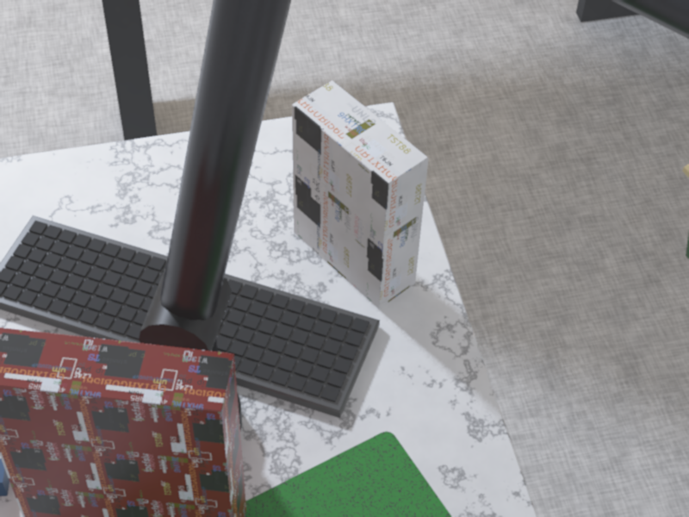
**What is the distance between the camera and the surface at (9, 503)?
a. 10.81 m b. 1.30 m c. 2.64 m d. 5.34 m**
b.

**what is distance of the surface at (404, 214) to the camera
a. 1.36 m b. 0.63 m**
a.

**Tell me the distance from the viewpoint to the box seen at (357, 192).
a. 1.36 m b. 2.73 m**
a.

